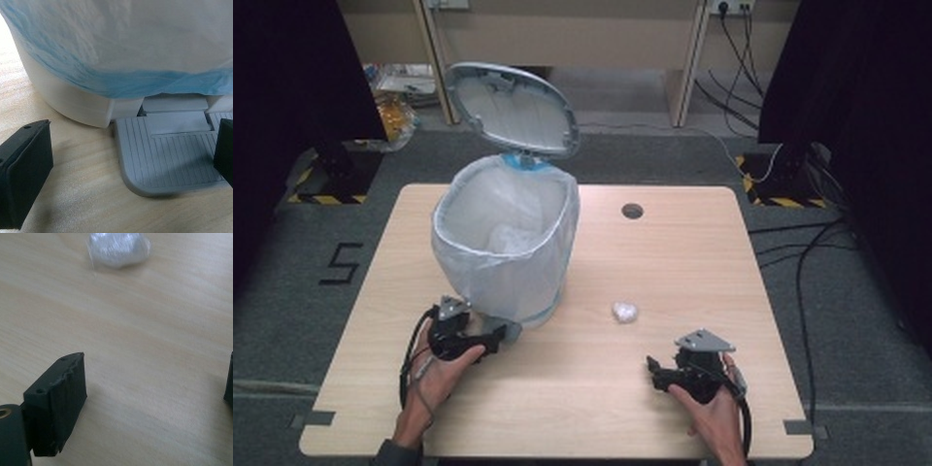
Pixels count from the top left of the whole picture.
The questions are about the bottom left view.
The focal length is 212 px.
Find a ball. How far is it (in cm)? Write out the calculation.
Position in the image: (118, 250)
Edges: (88, 250), (149, 250)
Span in the image = 149 - 88 = 61 px
Physical span ≈ 4.7 cm
Distance from the camera = focal length × physical span / span in the image = 212 × 4.7 / 61 = 16.3 cm
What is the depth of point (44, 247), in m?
0.17
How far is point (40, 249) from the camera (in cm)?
17.0
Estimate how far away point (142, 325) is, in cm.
13.2
